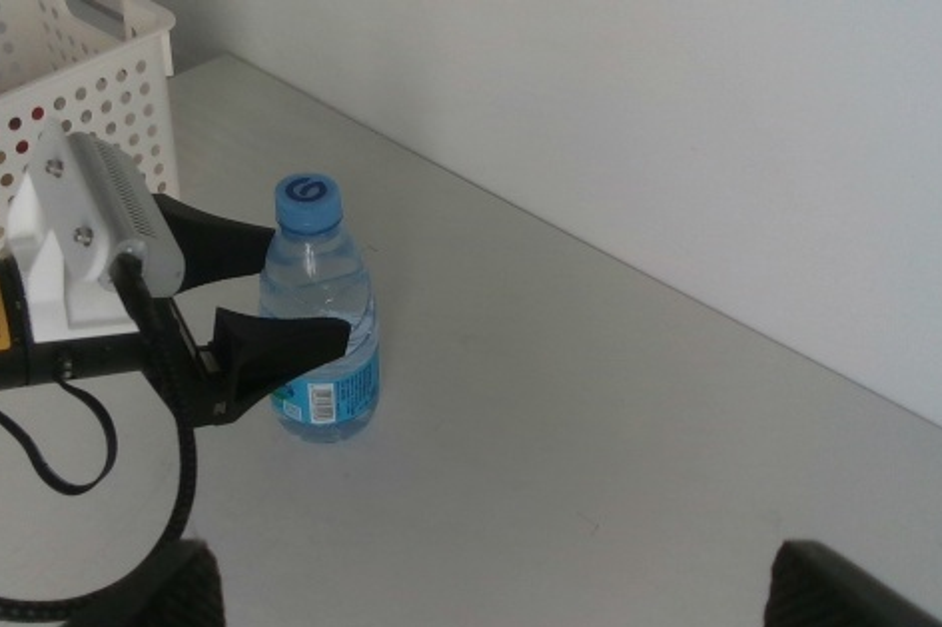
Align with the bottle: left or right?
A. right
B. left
B
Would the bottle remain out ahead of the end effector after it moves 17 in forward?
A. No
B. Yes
A
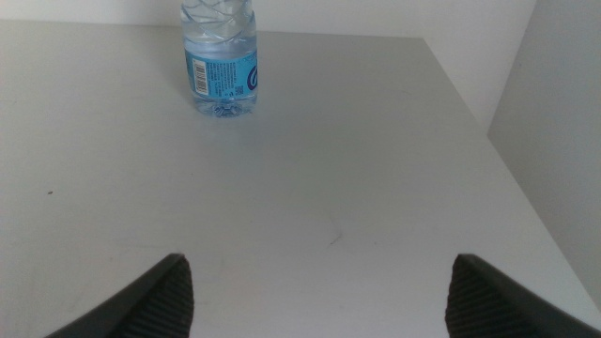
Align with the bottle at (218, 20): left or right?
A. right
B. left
B
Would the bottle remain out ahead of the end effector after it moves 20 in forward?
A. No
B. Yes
A
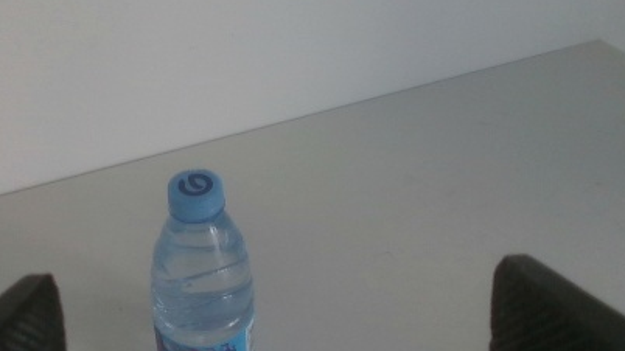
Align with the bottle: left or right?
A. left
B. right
A
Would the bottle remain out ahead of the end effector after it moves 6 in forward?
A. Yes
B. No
A
